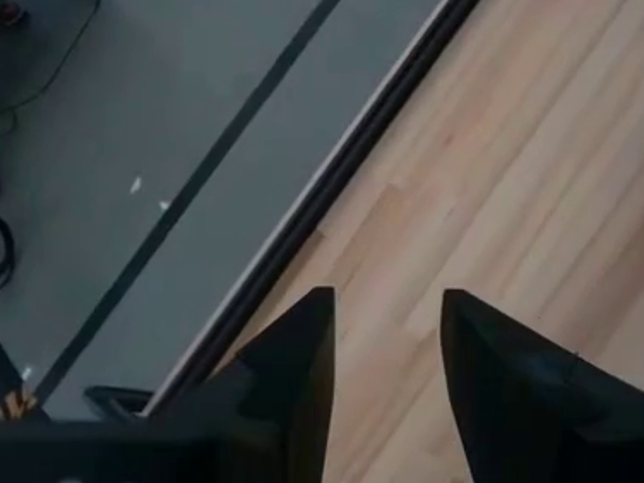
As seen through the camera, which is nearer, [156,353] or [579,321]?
[579,321]

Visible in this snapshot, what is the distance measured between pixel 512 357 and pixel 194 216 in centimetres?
180.6

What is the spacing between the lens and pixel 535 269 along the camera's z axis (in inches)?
17.68

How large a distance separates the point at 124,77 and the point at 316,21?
34.57 inches

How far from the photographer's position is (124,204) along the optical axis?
78.67 inches

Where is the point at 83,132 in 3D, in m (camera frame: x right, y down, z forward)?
(-0.963, -0.440, 2.259)

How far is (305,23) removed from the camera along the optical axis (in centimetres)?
190.9

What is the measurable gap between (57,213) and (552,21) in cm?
204.3

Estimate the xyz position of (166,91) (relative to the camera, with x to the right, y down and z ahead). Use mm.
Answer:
(-589, -572, 2118)

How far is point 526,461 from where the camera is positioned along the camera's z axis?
0.071 m

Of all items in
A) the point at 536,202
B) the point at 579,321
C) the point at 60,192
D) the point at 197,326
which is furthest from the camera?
the point at 60,192

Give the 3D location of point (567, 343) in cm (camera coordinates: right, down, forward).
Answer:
(18.9, 7.8, 42.0)

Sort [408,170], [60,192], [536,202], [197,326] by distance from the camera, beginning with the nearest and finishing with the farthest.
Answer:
1. [536,202]
2. [408,170]
3. [197,326]
4. [60,192]

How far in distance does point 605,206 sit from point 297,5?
176.1 cm

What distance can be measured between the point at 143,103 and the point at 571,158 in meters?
1.973

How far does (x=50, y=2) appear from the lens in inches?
108.13

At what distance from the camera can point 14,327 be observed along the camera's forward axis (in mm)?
2022

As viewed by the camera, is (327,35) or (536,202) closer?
(536,202)

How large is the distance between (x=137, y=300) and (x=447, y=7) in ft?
4.922

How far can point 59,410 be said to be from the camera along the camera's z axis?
1.792 m

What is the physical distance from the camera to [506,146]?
0.495m

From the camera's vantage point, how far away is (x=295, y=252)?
55.7 cm
